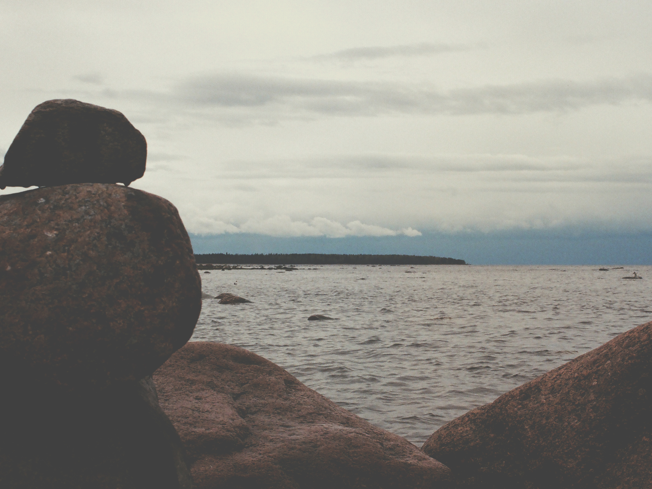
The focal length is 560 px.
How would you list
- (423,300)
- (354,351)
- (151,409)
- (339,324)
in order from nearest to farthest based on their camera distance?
(151,409)
(354,351)
(339,324)
(423,300)

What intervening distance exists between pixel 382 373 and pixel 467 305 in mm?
20737

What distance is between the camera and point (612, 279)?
77.8 metres

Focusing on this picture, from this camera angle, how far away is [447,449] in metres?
6.42

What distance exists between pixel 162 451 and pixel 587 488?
12.9ft

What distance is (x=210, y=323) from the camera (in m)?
23.6

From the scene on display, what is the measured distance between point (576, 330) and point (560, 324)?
190 cm

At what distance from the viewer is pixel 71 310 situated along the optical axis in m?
4.26

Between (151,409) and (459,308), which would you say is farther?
(459,308)

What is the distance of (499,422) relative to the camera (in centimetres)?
611

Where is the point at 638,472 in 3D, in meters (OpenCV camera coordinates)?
(2.78, 2.02, 4.90)

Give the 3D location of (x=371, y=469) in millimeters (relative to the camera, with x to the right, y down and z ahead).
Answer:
(475, 2351, 5817)

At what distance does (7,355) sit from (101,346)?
688 mm

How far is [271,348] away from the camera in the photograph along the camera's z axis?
16.7 m

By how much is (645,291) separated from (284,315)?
35319 millimetres

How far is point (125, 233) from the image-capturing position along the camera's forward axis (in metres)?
4.55

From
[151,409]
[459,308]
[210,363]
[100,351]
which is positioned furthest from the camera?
[459,308]

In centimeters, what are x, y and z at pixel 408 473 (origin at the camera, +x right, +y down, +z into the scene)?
(87, 239, 581)

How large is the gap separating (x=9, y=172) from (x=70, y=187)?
0.60m

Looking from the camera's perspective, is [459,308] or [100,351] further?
[459,308]

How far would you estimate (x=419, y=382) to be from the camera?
1230 cm

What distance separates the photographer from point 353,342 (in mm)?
18159

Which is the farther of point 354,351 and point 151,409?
point 354,351
